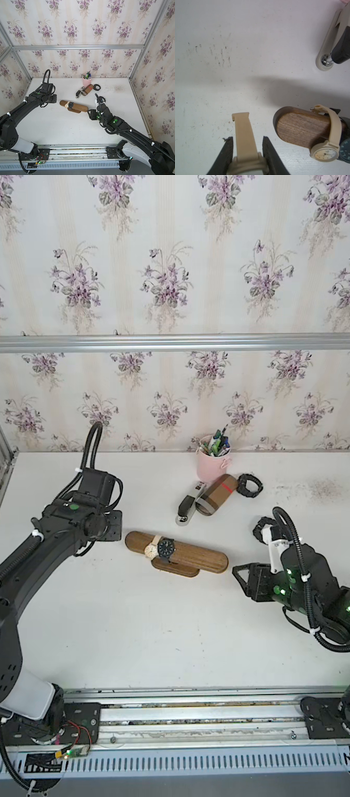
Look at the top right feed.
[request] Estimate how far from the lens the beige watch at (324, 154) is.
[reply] Approximately 151 mm
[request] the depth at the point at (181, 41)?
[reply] Approximately 217 mm
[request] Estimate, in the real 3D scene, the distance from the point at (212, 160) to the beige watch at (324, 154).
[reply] Approximately 214 mm
